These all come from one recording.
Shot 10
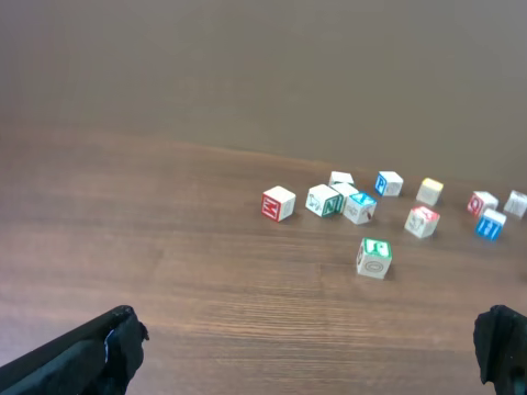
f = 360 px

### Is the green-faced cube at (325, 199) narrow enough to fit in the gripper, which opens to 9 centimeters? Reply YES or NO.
YES

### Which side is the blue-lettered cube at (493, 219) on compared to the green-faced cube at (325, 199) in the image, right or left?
Right

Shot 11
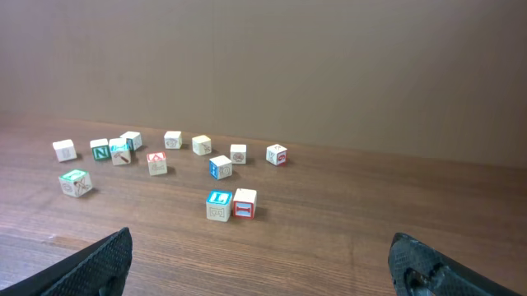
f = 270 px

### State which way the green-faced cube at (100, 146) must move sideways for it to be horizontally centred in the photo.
Right

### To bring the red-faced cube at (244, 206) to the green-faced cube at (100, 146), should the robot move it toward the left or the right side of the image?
Left

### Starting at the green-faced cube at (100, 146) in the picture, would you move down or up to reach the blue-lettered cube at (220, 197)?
Down

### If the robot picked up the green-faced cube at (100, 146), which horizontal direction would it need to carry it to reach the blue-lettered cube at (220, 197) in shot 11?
Right

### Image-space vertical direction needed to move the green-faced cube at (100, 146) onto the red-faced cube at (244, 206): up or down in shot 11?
Down

